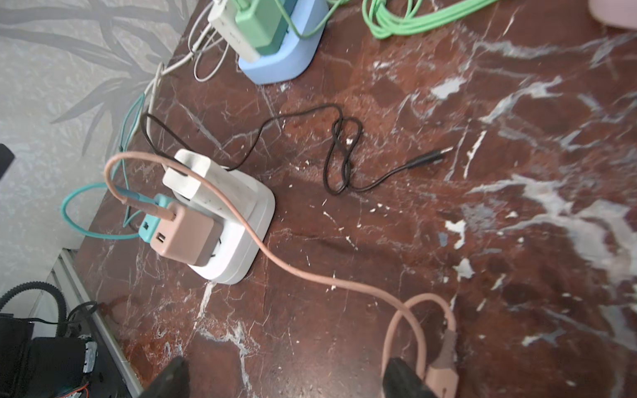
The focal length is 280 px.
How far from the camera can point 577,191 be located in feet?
0.54

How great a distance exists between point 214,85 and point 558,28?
37.8 centimetres

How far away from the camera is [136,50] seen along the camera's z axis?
571 millimetres

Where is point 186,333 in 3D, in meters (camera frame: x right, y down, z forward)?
(-0.134, 0.127, 0.264)

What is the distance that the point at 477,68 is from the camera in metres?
0.22

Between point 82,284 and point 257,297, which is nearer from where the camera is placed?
point 257,297

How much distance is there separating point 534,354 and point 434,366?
0.149 feet

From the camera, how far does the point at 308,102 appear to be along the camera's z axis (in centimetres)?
29.4

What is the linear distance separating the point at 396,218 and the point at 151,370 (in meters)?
0.28

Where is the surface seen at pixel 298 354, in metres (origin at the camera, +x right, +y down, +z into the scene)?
(-0.015, 0.108, 0.203)

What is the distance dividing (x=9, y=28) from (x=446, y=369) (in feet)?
2.41

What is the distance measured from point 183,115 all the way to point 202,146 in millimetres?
104

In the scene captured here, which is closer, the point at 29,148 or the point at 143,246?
the point at 143,246

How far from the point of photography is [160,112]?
0.49 m

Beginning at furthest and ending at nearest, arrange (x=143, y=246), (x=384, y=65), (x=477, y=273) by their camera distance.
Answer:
(x=143, y=246) > (x=384, y=65) > (x=477, y=273)

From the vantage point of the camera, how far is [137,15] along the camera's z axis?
1.845ft

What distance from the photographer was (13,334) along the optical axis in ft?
0.81

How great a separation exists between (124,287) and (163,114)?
0.29 m

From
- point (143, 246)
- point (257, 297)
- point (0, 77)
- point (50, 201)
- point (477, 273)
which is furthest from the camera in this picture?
point (50, 201)

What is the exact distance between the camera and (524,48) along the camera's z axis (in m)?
0.21

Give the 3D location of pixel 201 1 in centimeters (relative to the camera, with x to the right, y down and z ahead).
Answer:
(-24.3, -38.2, 56.7)

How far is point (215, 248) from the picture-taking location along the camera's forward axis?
0.792 feet
